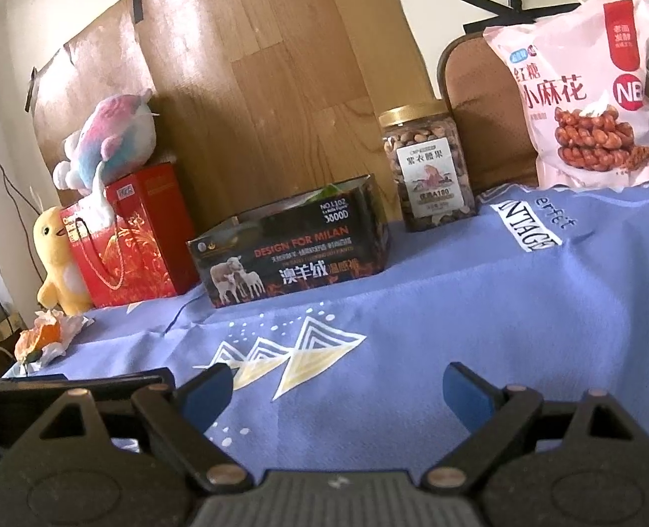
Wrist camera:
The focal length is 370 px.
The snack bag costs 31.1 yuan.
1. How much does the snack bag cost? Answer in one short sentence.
It costs 31.1 yuan.
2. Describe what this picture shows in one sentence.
A gripper faces a surface covered with a blue patterned cloth, holding plush toys, a red gift bag, a black box, a jar of nuts and a pink snack bag.
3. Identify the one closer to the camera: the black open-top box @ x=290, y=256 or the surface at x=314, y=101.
black open-top box @ x=290, y=256
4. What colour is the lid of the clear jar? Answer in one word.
Gold
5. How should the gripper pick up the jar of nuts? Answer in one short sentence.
Grip it firmly around the sides of its body and keep it upright.
